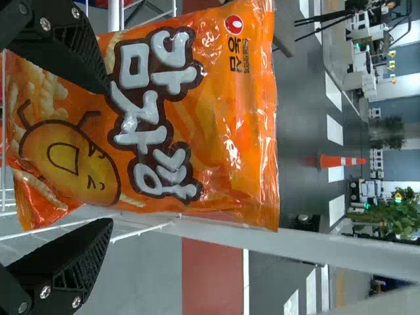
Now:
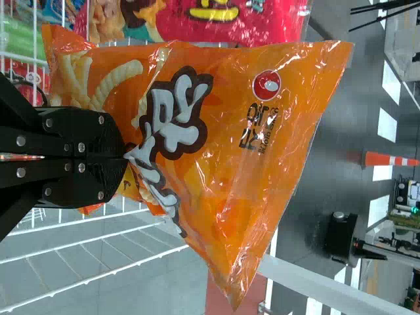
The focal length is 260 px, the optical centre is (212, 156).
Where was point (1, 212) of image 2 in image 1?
out of view
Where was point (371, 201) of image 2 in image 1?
[330, 202]
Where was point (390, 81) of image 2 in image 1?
[332, 91]
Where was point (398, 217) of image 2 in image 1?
[354, 214]
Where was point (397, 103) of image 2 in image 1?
[340, 110]
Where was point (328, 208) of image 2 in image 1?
[293, 212]
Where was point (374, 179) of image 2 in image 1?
[329, 180]
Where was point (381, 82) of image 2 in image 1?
[325, 91]
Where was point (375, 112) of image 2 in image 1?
[323, 119]
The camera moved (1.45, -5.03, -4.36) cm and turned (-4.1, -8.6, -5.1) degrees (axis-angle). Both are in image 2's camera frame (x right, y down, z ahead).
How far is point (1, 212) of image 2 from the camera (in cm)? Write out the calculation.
Match in image 1: out of view, so can't triangulate
Estimated depth ~ 9.8 cm
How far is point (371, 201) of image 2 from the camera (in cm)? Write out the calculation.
Match in image 1: (330, 202)
Lens distortion: small
Corrected for the turn = (330, 202) rotated by (4.1, 8.6, 5.1) degrees = (375, 199)
Parallax in x = 375 - 371 = 4 px, too small to triangulate
Estimated depth ~ 450.6 cm
